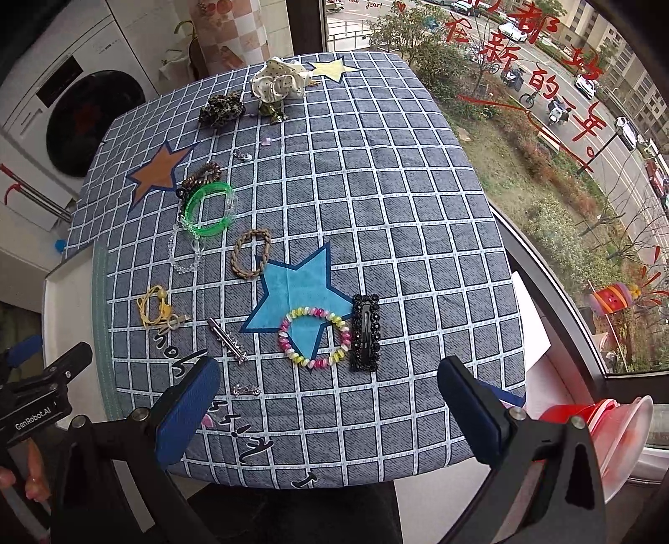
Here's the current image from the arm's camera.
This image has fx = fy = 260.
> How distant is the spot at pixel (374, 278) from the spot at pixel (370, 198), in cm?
10.5 centimeters
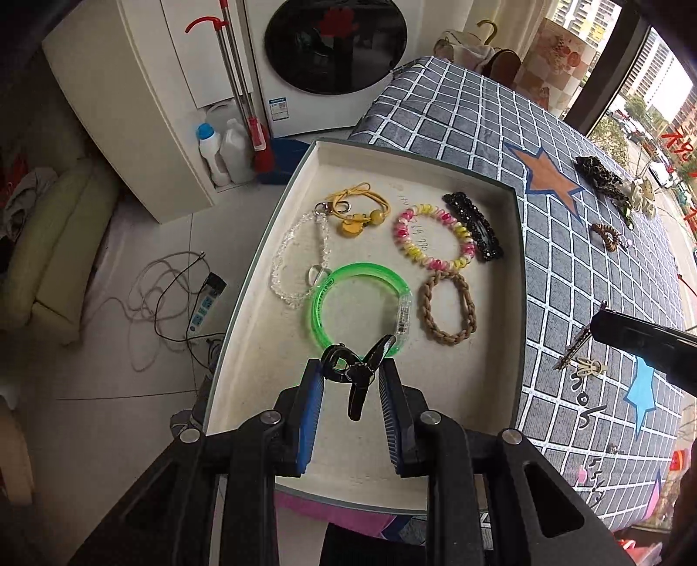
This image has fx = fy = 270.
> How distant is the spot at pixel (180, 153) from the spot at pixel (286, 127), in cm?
49.7 centimeters
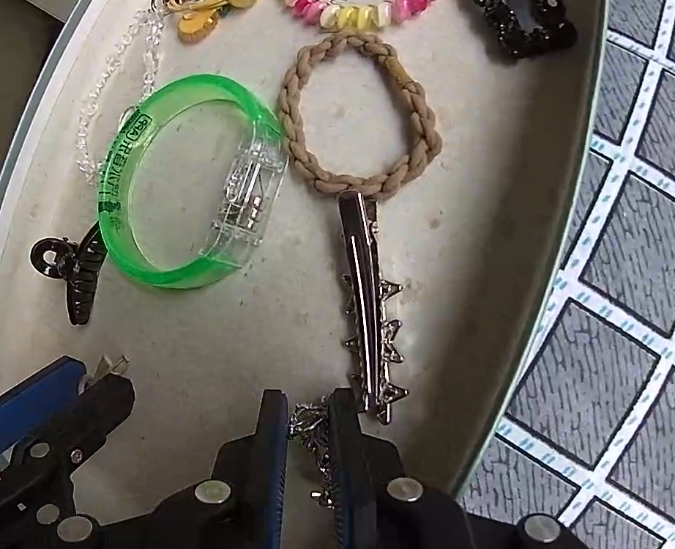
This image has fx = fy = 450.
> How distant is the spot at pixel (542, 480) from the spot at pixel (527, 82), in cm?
11.8 centimeters
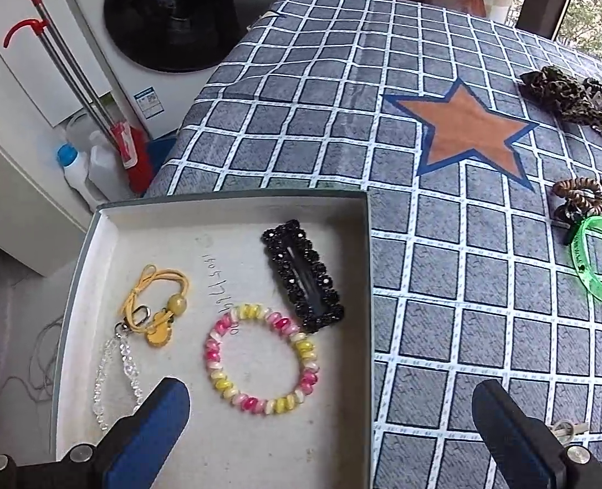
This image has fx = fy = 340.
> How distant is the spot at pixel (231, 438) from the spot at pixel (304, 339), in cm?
7.9 centimeters
